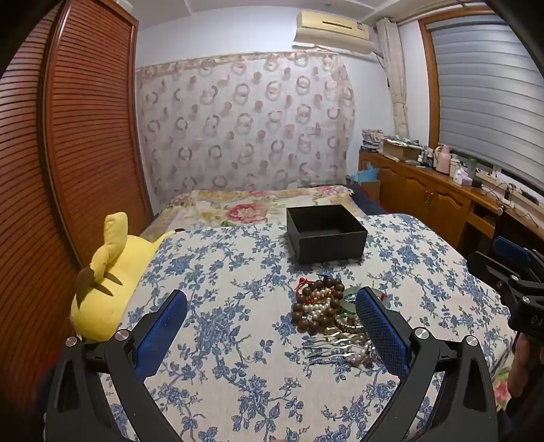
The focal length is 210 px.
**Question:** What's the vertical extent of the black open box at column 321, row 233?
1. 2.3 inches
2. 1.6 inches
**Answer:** 1.

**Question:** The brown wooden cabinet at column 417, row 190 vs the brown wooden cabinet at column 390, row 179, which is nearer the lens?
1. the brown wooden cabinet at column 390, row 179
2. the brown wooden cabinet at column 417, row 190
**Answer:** 2.

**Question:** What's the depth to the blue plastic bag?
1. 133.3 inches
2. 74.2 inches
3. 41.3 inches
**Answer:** 2.

